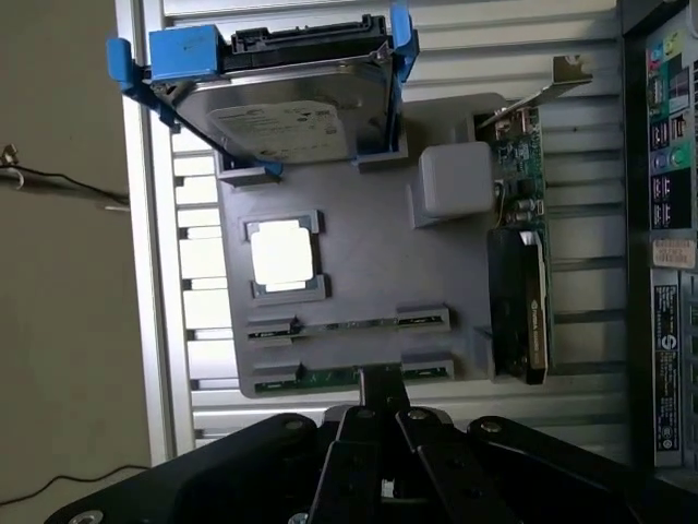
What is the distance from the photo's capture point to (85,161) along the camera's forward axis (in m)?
1.245

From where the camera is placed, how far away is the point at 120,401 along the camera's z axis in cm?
126.5

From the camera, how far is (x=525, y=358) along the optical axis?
0.820ft

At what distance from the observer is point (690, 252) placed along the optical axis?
26.3cm

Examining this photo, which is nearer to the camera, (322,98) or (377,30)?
(377,30)

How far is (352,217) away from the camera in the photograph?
318 mm

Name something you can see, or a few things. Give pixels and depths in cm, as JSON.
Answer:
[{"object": "thin green circuit-board ram stick", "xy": [317, 378], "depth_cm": 31.1}]

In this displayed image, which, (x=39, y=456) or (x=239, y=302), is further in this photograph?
(x=39, y=456)

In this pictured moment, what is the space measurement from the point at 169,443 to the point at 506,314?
0.278 m

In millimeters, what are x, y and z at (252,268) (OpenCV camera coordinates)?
(-72, 1, 323)

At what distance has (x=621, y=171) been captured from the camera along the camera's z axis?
31.5 cm

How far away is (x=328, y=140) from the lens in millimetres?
259

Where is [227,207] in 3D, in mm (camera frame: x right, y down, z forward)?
(-91, -45, 324)

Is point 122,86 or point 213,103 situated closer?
point 122,86

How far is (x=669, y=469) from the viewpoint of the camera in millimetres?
307

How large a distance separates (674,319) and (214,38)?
33.9 cm

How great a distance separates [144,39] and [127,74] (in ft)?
0.691

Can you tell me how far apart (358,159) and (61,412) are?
142.8cm
